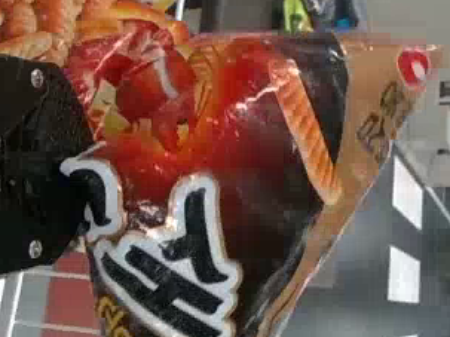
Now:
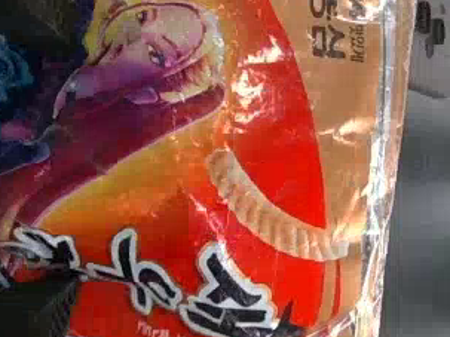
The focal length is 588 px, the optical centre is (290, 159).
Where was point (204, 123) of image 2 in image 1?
out of view
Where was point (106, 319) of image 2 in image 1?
out of view
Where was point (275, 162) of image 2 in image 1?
out of view
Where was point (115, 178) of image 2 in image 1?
out of view
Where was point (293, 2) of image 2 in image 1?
out of view
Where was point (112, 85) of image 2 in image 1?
out of view
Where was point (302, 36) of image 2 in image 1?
out of view
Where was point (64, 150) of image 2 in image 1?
out of view
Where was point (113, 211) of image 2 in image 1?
out of view
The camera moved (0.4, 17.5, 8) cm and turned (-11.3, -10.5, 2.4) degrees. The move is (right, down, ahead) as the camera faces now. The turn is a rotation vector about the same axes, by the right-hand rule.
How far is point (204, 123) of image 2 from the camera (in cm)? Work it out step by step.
Same point in image 1: out of view, so can't triangulate
Depth ≈ 15.6 cm
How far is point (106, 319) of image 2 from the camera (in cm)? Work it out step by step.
Same point in image 1: out of view, so can't triangulate
Depth ≈ 18.1 cm
